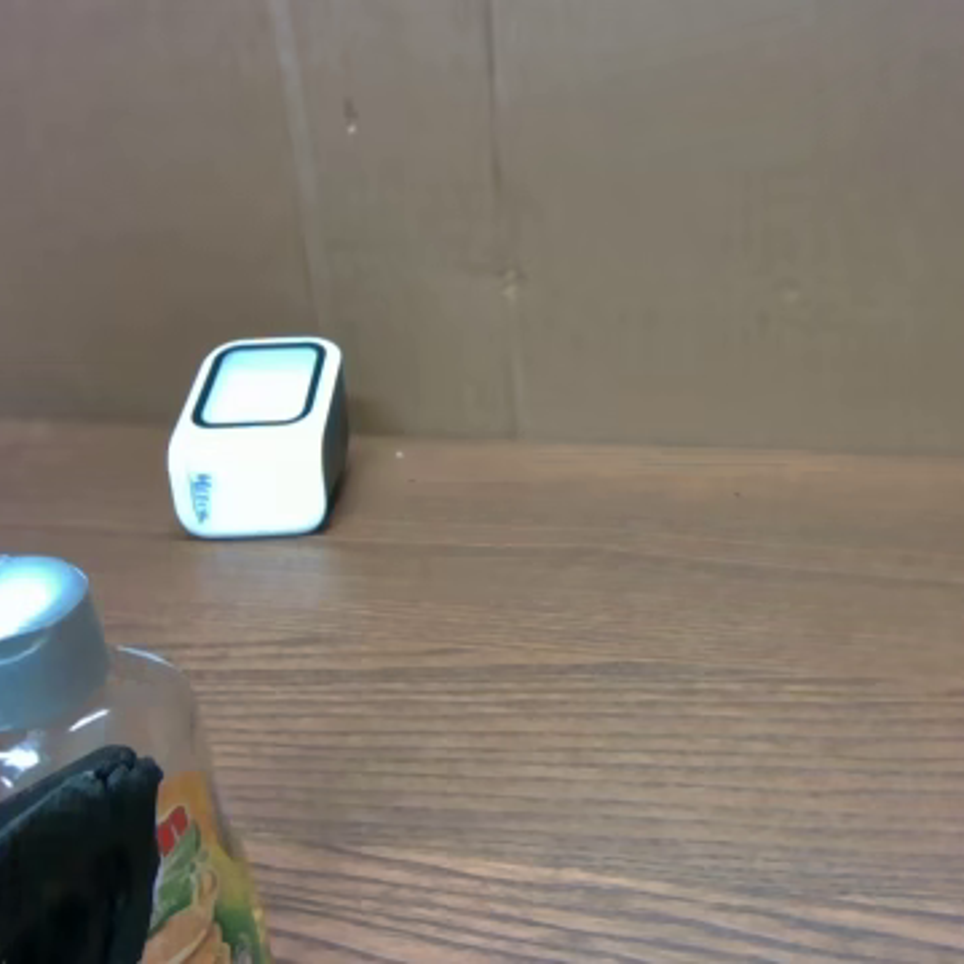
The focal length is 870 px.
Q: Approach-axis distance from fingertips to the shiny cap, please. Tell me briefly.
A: 7.1 cm forward.
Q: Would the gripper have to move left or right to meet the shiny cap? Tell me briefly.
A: Left!
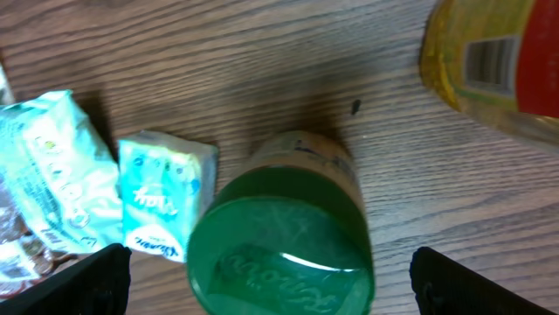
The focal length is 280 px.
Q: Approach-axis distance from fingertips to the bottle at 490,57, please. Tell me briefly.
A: 1.7 cm forward.
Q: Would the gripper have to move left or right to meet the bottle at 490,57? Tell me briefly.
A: Right!
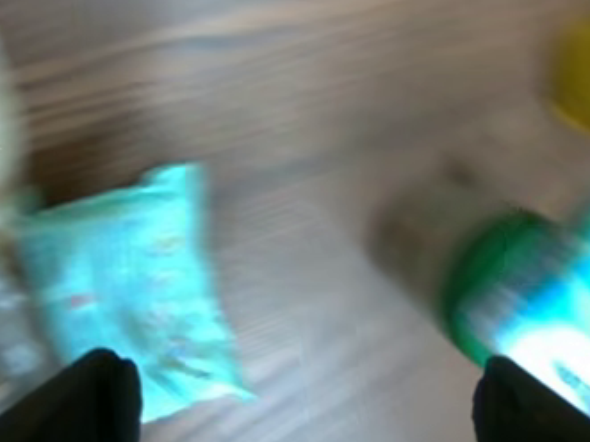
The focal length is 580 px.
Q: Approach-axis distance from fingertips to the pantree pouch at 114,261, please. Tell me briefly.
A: 11.4 cm forward.
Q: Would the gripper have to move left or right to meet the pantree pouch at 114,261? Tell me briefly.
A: Left!
